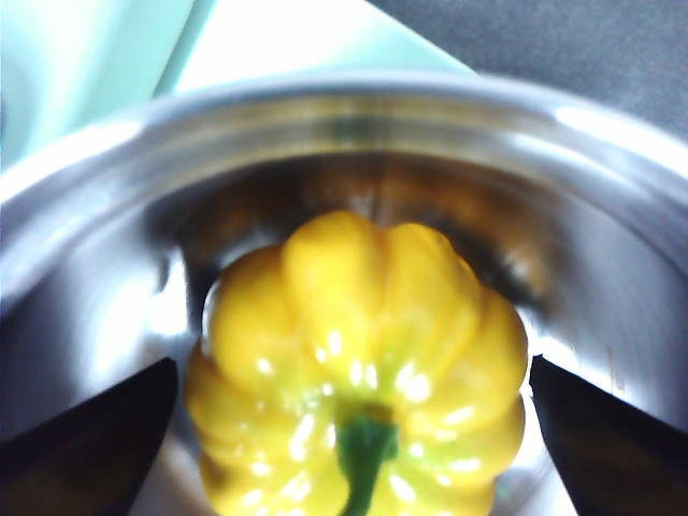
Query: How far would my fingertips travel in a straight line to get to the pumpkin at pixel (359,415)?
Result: 2.7 centimeters
